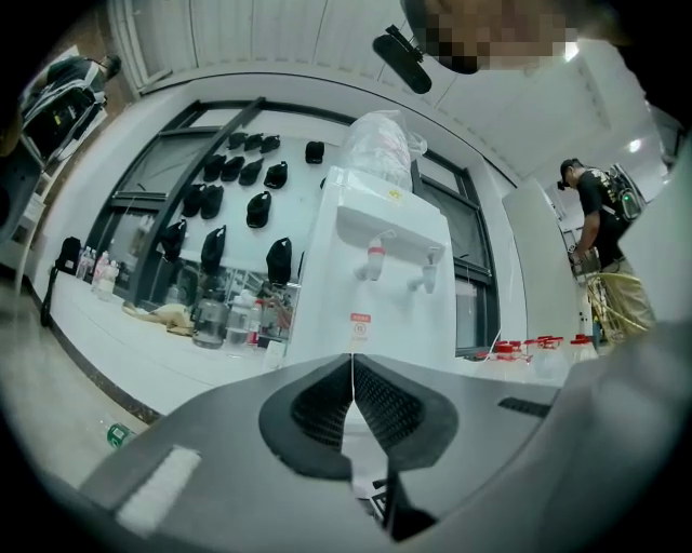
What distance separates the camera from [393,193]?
0.291 m

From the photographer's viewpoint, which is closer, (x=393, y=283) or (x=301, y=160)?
(x=393, y=283)

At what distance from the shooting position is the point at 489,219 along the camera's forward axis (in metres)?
1.328

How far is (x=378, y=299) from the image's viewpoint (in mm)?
265

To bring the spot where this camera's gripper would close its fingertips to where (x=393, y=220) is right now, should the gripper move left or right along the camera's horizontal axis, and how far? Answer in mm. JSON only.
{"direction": "right", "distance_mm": 68}

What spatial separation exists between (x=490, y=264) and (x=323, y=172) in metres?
1.666

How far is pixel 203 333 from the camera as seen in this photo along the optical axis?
1.492 feet

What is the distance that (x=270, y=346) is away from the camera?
46.0cm

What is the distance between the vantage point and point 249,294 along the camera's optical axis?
52.4cm

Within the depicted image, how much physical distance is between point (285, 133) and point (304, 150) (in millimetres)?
313

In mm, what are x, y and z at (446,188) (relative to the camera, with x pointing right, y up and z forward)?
(936, 834, 1334)

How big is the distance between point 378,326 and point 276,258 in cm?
68.2

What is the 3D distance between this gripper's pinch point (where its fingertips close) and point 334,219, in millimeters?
187

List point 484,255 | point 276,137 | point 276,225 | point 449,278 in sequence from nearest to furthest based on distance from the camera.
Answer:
point 449,278
point 276,225
point 276,137
point 484,255

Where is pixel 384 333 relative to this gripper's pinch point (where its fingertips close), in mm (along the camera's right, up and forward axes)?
(49, -42, 142)

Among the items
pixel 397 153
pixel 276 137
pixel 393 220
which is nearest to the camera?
pixel 393 220

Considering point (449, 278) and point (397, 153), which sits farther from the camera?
point (397, 153)

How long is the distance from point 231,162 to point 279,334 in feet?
3.926

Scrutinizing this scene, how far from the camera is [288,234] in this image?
903 mm

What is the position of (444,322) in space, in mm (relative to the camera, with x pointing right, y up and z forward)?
(184, -92, 280)

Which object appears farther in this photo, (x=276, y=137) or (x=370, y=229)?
(x=276, y=137)

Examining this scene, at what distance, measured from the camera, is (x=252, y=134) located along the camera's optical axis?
3.331ft

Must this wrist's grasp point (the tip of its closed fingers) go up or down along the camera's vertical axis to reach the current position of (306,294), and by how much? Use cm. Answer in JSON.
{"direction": "up", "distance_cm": 2.9}

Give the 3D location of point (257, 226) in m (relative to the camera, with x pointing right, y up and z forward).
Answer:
(-0.524, 0.279, 0.848)

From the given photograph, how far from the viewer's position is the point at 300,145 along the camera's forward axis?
110.8cm

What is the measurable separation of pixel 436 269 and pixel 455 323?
0.123 metres

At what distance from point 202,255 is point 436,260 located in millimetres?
996
